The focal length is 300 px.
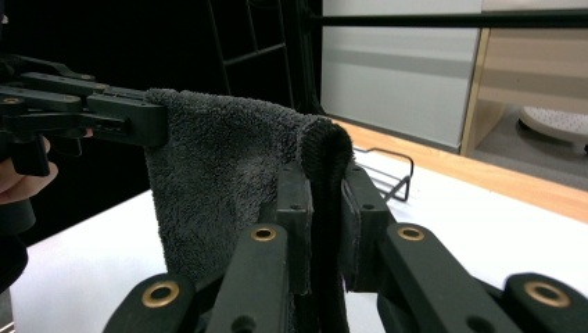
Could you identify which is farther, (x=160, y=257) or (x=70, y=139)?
(x=160, y=257)

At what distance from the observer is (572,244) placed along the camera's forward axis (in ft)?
1.01

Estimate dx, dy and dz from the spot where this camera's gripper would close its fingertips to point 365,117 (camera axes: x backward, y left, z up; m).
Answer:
(-1.637, -0.409, 0.290)

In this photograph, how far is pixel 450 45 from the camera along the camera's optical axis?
1.26 metres

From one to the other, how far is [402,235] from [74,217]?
150.1cm

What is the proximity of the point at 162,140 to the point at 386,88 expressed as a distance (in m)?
1.56

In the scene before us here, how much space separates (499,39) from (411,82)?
1.271 ft

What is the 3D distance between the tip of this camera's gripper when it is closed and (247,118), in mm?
43

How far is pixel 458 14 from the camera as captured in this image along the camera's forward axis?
37.20 inches

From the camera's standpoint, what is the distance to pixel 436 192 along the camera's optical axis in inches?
15.97

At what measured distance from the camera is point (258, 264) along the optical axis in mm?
58

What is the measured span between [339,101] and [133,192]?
1.22 meters

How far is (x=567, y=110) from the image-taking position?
3.638 feet

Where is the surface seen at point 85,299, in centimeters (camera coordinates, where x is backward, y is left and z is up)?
(-33.0, 23.0, -14.7)

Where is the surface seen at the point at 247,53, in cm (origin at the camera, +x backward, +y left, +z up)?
(-150.0, 22.9, 56.2)

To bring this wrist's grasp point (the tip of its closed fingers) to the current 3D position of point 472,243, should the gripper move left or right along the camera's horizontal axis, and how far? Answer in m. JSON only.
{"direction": "right", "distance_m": 0.187}

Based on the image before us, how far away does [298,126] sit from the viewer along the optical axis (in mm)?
103

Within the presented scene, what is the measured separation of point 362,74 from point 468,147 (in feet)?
2.13

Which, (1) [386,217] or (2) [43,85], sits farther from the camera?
(2) [43,85]

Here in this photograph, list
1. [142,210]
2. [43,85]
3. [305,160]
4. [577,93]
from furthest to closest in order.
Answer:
1. [577,93]
2. [142,210]
3. [43,85]
4. [305,160]

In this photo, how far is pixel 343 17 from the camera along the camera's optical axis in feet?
4.14

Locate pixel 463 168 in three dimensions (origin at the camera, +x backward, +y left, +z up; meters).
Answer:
(-0.467, -0.265, -0.004)

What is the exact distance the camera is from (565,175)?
4.230 feet

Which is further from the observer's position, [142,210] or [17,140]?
[142,210]

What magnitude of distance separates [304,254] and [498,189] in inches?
17.42

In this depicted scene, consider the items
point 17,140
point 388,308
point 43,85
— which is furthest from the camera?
point 43,85

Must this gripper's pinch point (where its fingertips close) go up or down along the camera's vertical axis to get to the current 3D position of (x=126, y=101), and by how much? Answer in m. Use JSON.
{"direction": "up", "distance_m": 0.041}
